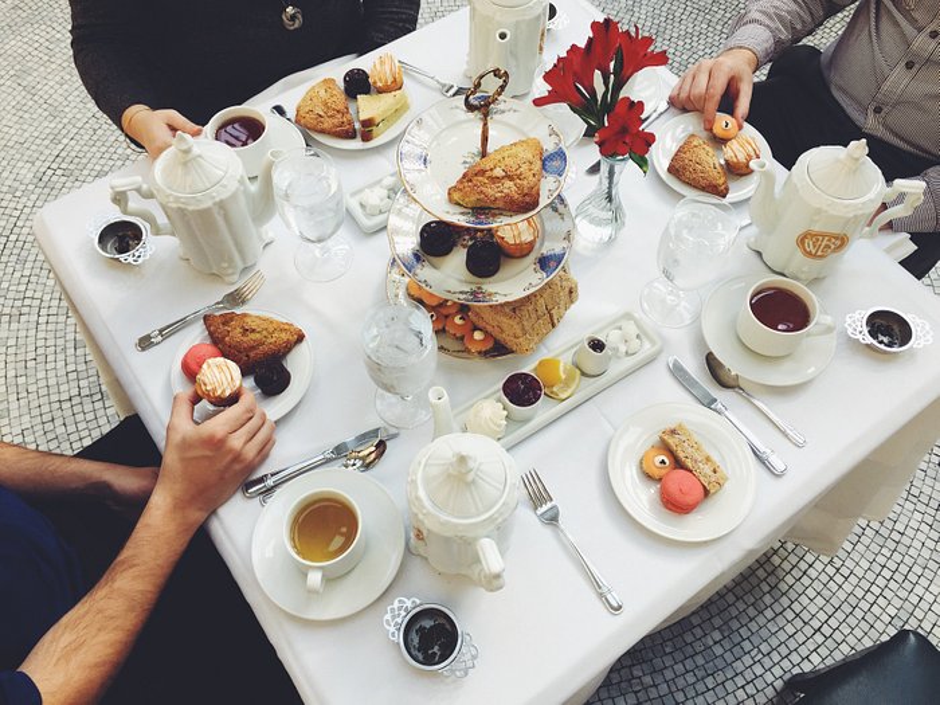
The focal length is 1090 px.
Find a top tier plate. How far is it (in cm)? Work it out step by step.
Position in the image: (461, 149)
Edge pixels: (399, 164), (563, 147)
Size in pixels = sqrt((563 - 399)^2 + (164 - 147)^2) = 165 px
Physical size: about 16.8 cm
Depth = focal length * physical size / size in pixels = 1090 * 16.8 / 165 = 111.0 cm
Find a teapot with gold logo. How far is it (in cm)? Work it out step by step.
Position in the image: (823, 208)
Edge pixels: (748, 243), (921, 181)
Size in pixels = sqrt((921 - 748)^2 + (243 - 181)^2) = 184 px
Physical size: about 20.3 cm
Depth = focal length * physical size / size in pixels = 1090 * 20.3 / 184 = 120.3 cm
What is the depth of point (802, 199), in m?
1.195
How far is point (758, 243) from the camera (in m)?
1.304
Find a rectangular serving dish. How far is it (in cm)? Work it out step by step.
Position in the image: (586, 383)
Edge pixels: (459, 429), (655, 335)
Size in pixels = sqrt((655 - 459)^2 + (429 - 335)^2) = 217 px
Physical size: about 24.0 cm
Depth = focal length * physical size / size in pixels = 1090 * 24.0 / 217 = 120.6 cm
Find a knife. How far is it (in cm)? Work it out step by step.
Position in the image: (313, 462)
Edge pixels: (242, 493), (396, 431)
Size in pixels = sqrt((396 - 242)^2 + (493 - 431)^2) = 166 px
Physical size: about 17.5 cm
Depth = focal length * physical size / size in pixels = 1090 * 17.5 / 166 = 114.9 cm
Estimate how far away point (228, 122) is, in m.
1.309
